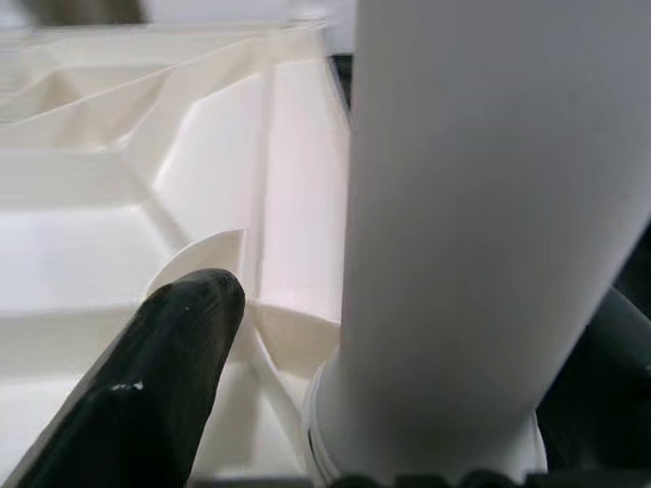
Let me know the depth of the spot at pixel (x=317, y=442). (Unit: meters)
Roughly 0.073m

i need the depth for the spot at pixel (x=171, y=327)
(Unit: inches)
Roughly 2.6in

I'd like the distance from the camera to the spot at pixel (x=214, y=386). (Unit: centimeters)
Roughly 7.9cm

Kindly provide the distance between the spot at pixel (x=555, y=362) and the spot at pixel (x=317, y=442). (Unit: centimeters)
Roughly 4.2cm

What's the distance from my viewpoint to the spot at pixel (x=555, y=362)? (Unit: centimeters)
Roughly 6.0cm

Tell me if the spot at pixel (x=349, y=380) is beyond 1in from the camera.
Yes

